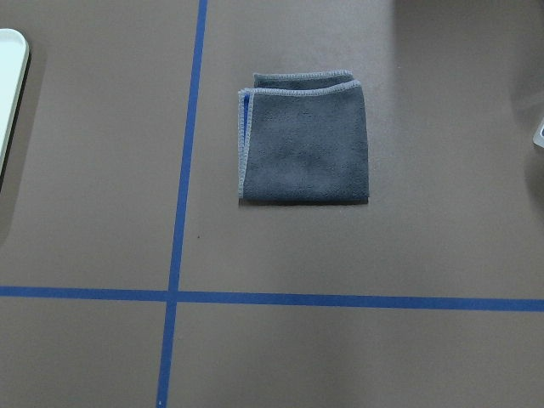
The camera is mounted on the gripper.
Prompt: Guess how far the grey cloth is from the lens.
Response: The distance between the lens and the grey cloth is 38.7 cm.

Prompt: Does the grey cloth measure less than 6 cm from side to side? Answer yes or no.
Response: no

